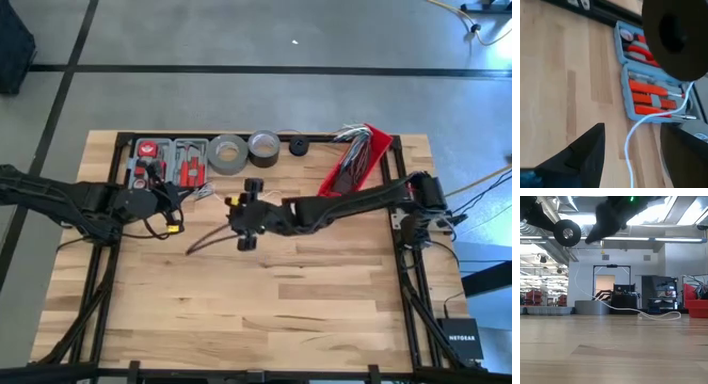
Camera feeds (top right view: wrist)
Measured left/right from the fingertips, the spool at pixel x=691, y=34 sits 3.2 centimetres to the right.
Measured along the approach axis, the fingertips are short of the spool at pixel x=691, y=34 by 1.5 centimetres.
